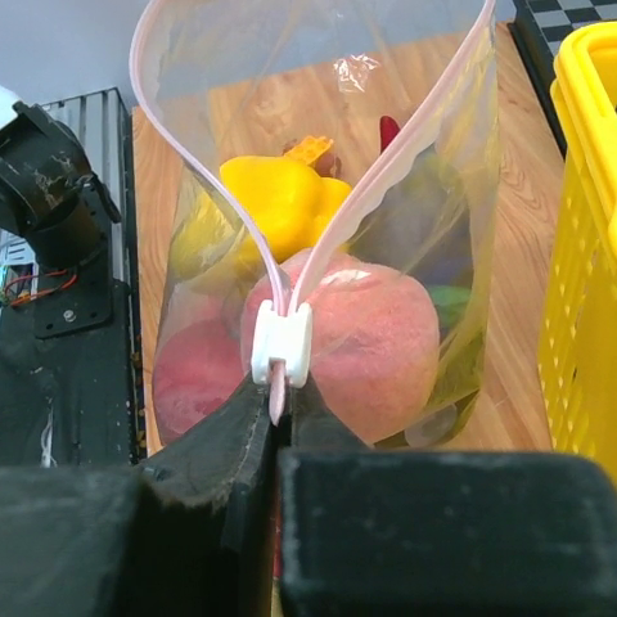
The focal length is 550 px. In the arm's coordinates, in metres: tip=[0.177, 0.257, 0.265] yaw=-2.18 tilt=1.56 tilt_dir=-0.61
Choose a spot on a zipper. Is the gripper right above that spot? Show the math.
Zipper: pixel (283, 345)
Where the gripper would land: (334, 587)
Gap right in the image ~ 0.007 m (measured in the arm's xy plane; from this camera angle, the point appears left of the landing spot)
Gap up in the image ~ -0.020 m (measured in the arm's xy plane; from this camera angle, the point appears above the landing spot)
Image right, in the arm's axes = (cos(yaw), sin(yaw)) = (cos(-2.18), sin(-2.18)) = (-0.572, -0.820)
Image up, in the arm's axes = (-sin(yaw), cos(yaw)) = (0.820, -0.572)
Move = gap right * image right + gap up * image up = 0.007 * (-0.572, -0.820) + (-0.020) * (0.820, -0.572) = (-0.020, 0.006) m
Goal = tip + move = (0.177, 0.257) + (-0.020, 0.006) = (0.157, 0.263) m
Distance to move = sqrt((-0.020)**2 + 0.006**2) = 0.021 m
Lined up (within 0.02 m)? 0.021 >= 0.02, so no
